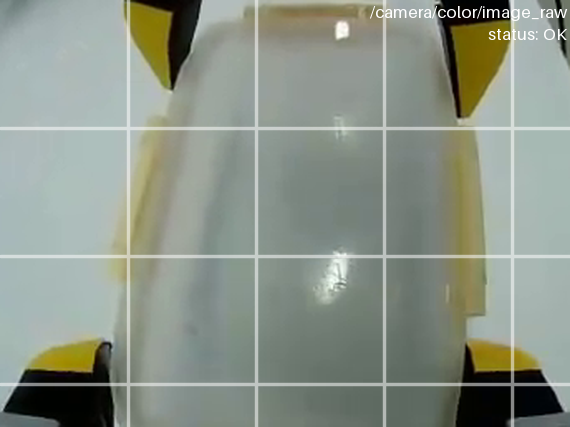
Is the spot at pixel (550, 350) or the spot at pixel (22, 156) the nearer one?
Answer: The spot at pixel (550, 350)
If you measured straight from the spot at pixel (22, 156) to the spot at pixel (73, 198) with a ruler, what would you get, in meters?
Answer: About 0.088 m
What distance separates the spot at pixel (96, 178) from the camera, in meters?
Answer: About 0.209 m
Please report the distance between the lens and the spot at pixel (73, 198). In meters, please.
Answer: About 0.208 m
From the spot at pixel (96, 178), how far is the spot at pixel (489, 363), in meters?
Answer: About 0.232 m
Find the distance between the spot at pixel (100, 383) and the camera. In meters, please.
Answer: About 0.079 m
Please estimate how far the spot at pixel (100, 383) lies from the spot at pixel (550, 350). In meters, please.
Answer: About 0.200 m
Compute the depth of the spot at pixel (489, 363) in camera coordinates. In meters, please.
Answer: About 0.083 m
